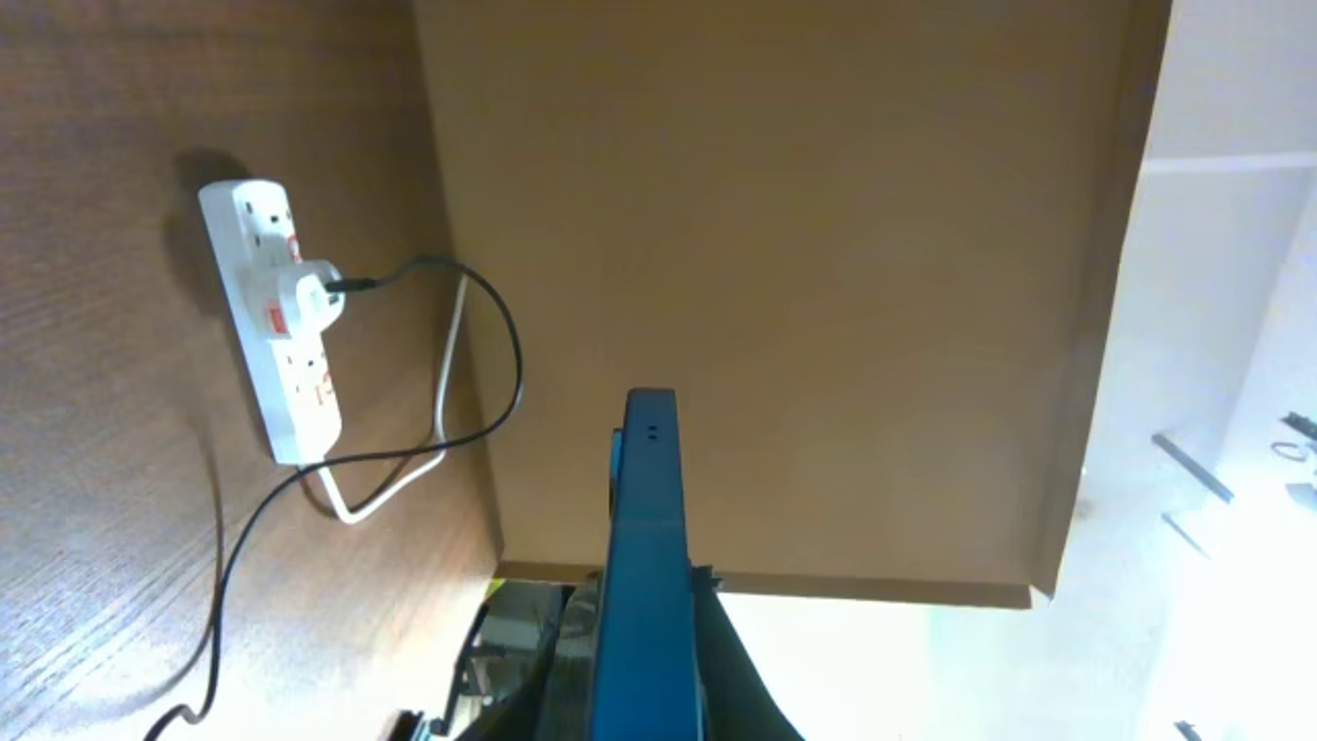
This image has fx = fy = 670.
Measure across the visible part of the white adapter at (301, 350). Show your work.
True span ≈ 20.5 cm
Edges: (252, 179), (330, 448)
Apparent span = √((330 − 252)² + (448 − 179)²) = 280 px
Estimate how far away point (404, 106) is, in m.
0.727
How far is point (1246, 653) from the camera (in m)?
2.510
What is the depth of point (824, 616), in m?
2.783
